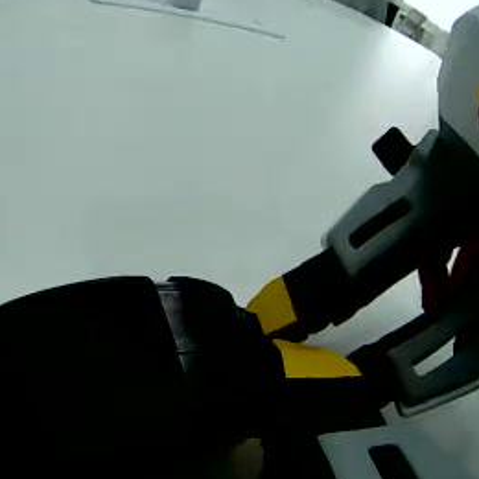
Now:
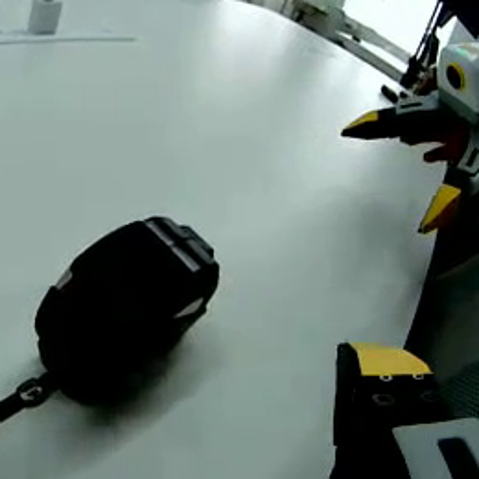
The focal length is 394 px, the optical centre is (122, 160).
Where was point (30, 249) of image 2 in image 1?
[49, 241]
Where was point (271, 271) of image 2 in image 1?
hidden
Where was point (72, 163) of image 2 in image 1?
[157, 150]
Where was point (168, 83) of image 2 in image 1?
[310, 92]
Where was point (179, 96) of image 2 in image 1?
[319, 109]
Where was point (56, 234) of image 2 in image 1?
[92, 233]
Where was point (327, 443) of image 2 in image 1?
out of view
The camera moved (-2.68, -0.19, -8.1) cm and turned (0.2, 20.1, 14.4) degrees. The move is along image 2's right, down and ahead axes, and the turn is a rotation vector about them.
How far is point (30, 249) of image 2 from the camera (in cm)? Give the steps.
Same point in image 1: (49, 241)
Lens distortion: small
With the camera's turn undone = (49, 241) rotated by (-0.2, -20.1, -14.4) degrees = (-82, 290)
Disparity in x = -82 − 30 = -112 px
Pixels from centre = -82 − 122 = -204 px
Depth = (focal length × move right − pixels from centre × move ahead) / disparity = (394 × (-2.68) − (-204) × (-8.1)) / (-112) = (-1055.92 − 1652.4) / (-112) = -2708.32 / (-112) = 24.2 cm
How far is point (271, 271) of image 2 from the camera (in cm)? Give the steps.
Same point in image 1: hidden, so can't triangulate
Estimated depth ≈ 28.4 cm
